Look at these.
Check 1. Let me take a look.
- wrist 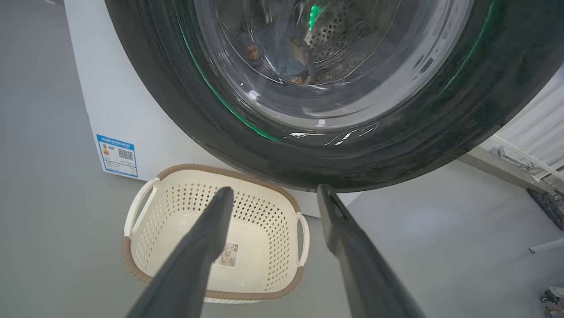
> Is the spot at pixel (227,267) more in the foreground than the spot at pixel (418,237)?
yes
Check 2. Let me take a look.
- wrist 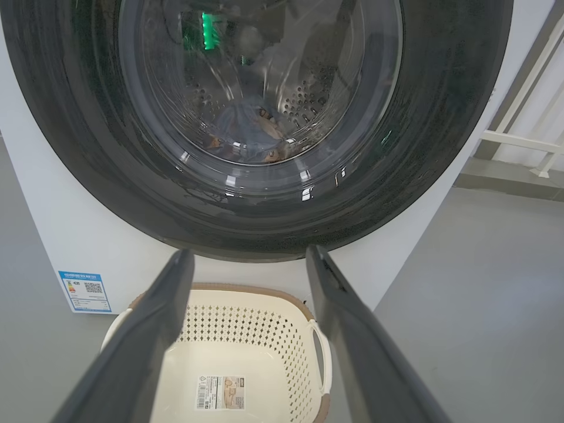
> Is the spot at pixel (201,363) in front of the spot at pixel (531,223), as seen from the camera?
yes
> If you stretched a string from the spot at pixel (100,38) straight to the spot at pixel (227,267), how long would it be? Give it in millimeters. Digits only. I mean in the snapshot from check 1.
447
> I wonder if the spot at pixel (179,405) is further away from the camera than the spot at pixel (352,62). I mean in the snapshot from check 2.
yes
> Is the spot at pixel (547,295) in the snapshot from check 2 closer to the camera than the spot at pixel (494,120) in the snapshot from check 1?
no
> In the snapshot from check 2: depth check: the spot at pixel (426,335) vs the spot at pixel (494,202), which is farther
spot at pixel (494,202)
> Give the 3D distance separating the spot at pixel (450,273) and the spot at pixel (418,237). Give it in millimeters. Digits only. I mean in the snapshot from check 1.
139
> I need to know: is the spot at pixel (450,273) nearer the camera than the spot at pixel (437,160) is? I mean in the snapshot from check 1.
no
